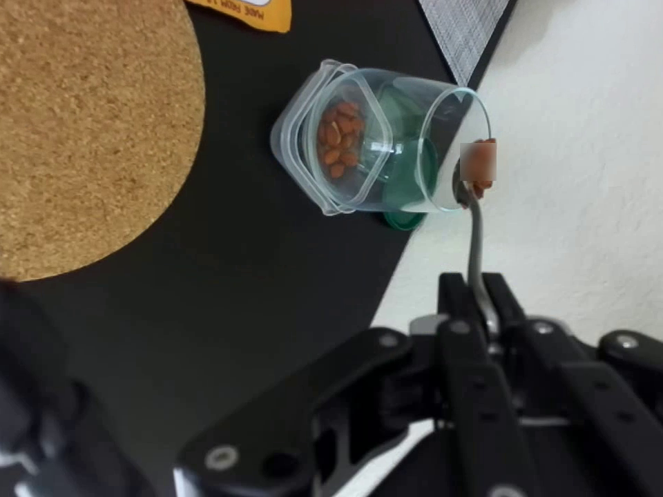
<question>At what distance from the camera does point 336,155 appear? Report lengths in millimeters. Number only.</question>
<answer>355</answer>
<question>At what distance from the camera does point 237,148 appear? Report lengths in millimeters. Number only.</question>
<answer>321</answer>
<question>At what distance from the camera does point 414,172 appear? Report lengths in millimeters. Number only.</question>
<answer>335</answer>
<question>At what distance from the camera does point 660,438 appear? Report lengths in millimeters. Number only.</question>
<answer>76</answer>
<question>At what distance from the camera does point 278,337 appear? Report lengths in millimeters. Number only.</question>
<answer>376</answer>
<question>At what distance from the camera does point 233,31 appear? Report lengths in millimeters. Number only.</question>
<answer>303</answer>
